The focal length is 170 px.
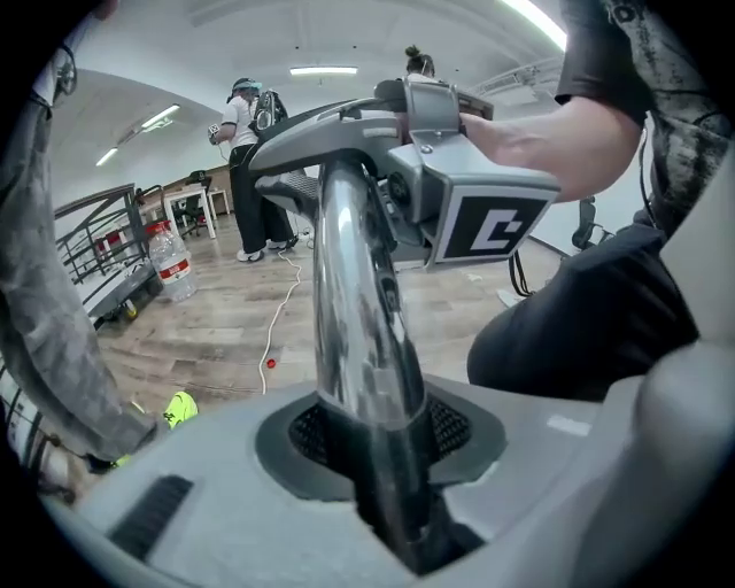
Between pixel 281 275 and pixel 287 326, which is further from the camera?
pixel 281 275

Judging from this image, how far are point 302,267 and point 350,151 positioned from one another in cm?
123.0

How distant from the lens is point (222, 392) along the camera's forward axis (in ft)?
1.43

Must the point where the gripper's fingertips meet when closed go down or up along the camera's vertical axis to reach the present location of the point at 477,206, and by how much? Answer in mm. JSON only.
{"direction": "up", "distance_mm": 95}

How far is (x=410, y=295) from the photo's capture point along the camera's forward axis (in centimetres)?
97.0

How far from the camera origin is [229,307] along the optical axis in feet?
2.68

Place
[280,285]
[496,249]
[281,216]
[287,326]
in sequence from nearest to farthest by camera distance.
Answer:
1. [496,249]
2. [287,326]
3. [280,285]
4. [281,216]

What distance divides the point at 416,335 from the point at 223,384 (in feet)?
2.56

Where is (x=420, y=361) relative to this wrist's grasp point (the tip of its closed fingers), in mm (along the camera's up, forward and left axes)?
(-216, 502, -182)

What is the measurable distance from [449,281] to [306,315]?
92.6cm

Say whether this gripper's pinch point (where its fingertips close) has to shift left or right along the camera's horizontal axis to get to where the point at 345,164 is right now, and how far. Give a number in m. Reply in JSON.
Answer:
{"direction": "left", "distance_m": 0.026}

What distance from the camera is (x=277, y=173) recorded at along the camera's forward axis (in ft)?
0.40

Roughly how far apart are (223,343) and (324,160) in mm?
856

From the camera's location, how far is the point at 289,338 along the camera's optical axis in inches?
26.70

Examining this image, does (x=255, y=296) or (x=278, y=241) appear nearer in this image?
(x=255, y=296)

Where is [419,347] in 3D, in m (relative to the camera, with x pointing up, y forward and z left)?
(-0.233, 0.669, -0.199)

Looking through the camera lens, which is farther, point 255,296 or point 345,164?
point 255,296

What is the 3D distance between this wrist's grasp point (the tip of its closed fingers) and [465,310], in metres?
0.92

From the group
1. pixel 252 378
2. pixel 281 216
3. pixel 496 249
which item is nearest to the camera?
pixel 496 249

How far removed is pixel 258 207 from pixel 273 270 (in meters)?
0.53

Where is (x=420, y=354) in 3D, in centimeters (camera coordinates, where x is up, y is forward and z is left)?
(-25.2, 64.0, -19.7)

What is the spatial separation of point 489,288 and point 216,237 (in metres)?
3.54

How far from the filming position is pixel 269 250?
1.50 meters

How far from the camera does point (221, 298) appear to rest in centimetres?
87.8

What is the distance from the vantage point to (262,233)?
1.27 metres

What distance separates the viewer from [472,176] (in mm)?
63

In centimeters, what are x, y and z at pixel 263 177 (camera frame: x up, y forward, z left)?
(10.1, 12.4, 9.6)
